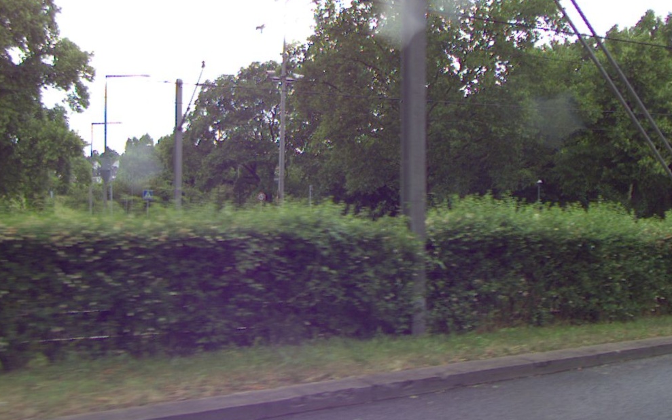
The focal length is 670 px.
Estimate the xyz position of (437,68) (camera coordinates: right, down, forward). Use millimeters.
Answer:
(4857, -6744, 34155)

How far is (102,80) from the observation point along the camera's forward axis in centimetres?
4665

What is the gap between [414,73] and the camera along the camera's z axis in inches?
321

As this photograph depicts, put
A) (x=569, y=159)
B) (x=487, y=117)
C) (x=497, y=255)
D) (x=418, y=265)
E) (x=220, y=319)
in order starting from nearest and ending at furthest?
(x=220, y=319) → (x=418, y=265) → (x=497, y=255) → (x=487, y=117) → (x=569, y=159)

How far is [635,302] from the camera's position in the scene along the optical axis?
1057cm

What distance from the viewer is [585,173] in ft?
132

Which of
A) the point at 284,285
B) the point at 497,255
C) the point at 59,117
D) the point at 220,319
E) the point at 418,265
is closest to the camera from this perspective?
the point at 220,319

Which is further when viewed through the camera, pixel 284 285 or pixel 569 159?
pixel 569 159

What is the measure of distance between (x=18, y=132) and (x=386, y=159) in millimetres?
20154

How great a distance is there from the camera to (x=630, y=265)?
1031 cm

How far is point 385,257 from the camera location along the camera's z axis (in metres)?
7.69

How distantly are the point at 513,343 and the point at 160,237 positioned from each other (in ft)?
12.1

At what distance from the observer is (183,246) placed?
6531 millimetres

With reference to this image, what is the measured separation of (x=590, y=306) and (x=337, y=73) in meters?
26.6

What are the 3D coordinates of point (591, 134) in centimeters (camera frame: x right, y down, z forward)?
(1402, -403, 3987)

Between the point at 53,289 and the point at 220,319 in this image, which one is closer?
the point at 53,289

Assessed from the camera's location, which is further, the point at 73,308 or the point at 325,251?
the point at 325,251

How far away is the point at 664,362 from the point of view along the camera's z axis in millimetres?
7198

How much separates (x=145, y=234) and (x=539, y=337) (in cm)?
421

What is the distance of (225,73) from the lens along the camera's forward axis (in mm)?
60952

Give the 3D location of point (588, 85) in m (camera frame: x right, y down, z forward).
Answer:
(12.26, -5.90, 35.35)

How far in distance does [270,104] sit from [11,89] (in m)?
26.8

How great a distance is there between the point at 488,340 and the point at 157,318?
3.32 m
